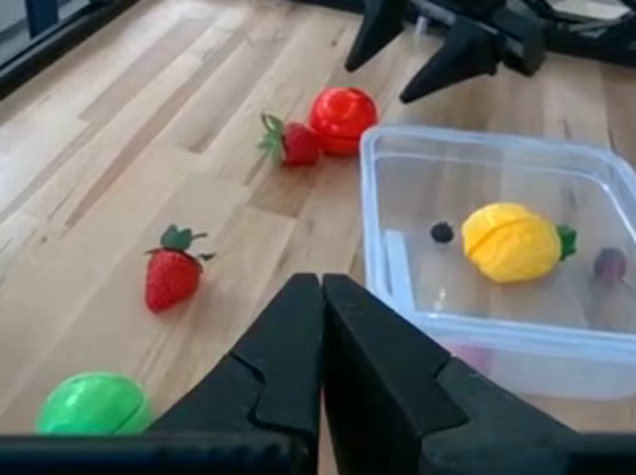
Is the red tomato near column 343, row 109 at a distance of more than 0.54 metres from the gripper's fingertips, in a straight line? (Y/N)
N
The strawberry near column 173, row 278 must be brought in line with the gripper. Does it move left or right in the image?
right
In the camera view, which way is the yellow fruit near column 516, row 246 from the red tomato near column 343, row 109: left or right?
right
Answer up or down. In the frame, which way is the yellow fruit near column 516, row 246 from the red tomato near column 343, row 109?
down
The red tomato near column 343, row 109 doesn't move. Which direction in the frame, up or down, does the strawberry near column 173, row 278 have to travel to reach it?
up
